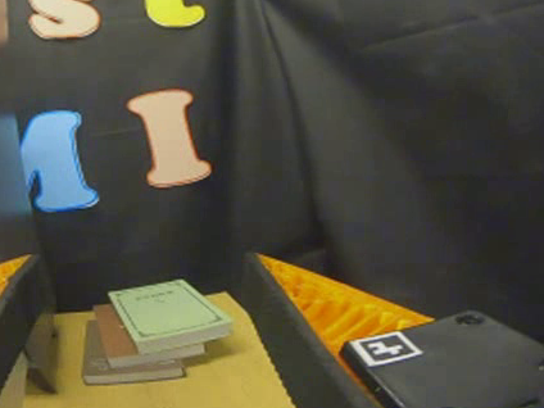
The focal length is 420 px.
Q1. Estimate the distance that separates the surface at (472,170) and the surface at (261,184).
A1. 53.3 cm

Q2. Which of the surface at (379,262) and the surface at (472,170) is at the front, depth-wise?
A2. the surface at (472,170)

Q3. Q: distance between the surface at (379,262) and the surface at (193,299)?
A3. 42.1 cm

